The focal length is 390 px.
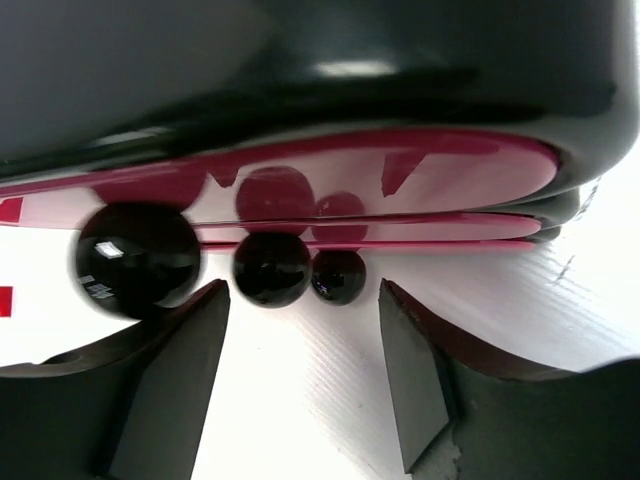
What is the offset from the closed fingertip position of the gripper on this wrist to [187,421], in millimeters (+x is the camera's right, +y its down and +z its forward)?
(-29, 30, -46)

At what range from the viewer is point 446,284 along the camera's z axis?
0.209 meters

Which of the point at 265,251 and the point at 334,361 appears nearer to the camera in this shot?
the point at 265,251

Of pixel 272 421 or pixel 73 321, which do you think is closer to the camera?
pixel 272 421

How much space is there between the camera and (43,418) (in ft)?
0.173

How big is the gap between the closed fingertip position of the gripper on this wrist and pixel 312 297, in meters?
0.097

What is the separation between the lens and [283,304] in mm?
154

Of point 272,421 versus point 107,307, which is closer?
point 107,307

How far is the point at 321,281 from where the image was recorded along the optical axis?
0.640 feet

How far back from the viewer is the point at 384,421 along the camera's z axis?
0.716ft

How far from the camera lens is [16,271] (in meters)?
0.408

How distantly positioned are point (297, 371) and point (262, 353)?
0.093ft

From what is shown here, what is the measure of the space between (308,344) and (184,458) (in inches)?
5.71

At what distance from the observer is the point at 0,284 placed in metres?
0.419

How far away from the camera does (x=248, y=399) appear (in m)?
0.261

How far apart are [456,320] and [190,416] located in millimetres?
146

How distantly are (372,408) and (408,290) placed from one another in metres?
0.070

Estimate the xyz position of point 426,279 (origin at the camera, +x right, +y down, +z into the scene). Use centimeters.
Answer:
(5.8, 1.8, 21.4)

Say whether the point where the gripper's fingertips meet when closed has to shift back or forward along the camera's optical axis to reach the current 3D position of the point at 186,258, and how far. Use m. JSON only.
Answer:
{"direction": "back", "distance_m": 0.049}

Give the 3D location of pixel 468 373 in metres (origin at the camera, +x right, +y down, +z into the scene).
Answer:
(0.025, 0.022, 0.066)

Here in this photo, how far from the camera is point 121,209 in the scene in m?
0.095

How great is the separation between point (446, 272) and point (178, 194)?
0.157m

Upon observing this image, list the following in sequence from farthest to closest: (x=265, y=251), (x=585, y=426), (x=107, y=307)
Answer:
(x=265, y=251)
(x=107, y=307)
(x=585, y=426)

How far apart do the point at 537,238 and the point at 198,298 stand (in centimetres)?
14.7

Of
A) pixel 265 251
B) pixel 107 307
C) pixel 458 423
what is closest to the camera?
pixel 458 423

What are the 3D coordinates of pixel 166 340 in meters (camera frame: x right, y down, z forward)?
(-0.036, 0.022, 0.090)

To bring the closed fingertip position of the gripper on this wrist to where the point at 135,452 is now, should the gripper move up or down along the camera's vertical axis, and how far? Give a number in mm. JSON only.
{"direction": "down", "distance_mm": 24}
